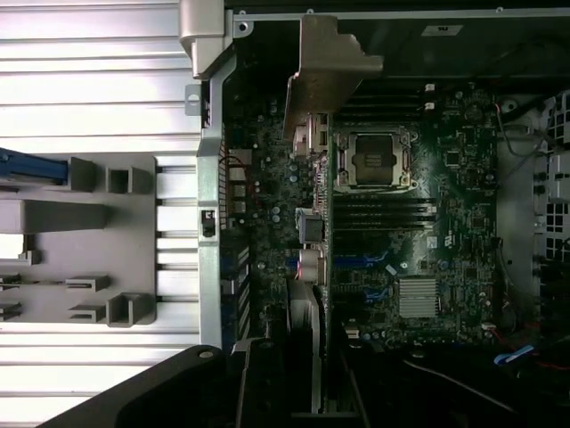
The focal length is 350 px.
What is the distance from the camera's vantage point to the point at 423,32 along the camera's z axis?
0.29m

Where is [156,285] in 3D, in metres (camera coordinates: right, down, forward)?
(-0.158, 0.083, 0.432)

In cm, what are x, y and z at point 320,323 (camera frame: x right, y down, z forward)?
(1.3, 3.8, 12.7)

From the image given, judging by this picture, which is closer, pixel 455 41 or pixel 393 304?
pixel 455 41

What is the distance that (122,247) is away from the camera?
42.8cm

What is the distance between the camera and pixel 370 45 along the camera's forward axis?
0.31 metres

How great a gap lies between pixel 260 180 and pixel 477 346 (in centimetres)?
31.8

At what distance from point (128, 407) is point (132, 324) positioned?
352 mm

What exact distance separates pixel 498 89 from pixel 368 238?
233 mm

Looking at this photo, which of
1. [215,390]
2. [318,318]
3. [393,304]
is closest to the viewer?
[215,390]

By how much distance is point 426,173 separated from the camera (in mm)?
402

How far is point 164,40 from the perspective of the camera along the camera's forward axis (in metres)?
0.43

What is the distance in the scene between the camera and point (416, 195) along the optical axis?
0.40m

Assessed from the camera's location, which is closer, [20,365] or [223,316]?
[223,316]

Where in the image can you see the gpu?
(308,224)

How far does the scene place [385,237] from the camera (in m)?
0.41

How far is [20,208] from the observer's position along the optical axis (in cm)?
28.6

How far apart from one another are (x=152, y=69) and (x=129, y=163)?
12.0cm
